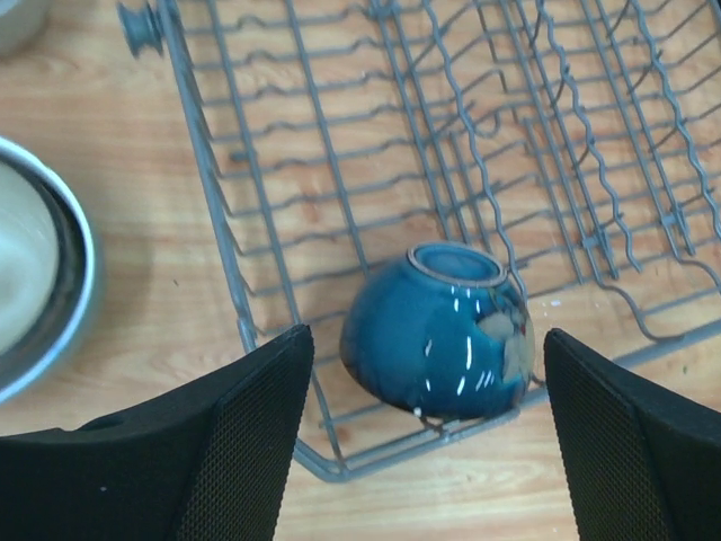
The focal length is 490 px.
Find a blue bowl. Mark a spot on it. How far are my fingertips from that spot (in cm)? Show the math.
Where the fingertips would meet: pixel (426, 336), depth ≈ 14.9 cm
Blue bowl: pixel (438, 340), depth ≈ 25.3 cm
Forward = object depth - fingertip depth = 25.3 - 14.9 = 10.4 cm
Right of the fingertips ≈ 0.6 cm
Down from the fingertips ≈ 1.5 cm
Total distance = √(forward² + right² + down²) = √(10.4² + 0.6² + 1.5²) = 10.5 cm
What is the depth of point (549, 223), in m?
0.41
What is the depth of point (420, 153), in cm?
38.8
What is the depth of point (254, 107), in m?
0.36
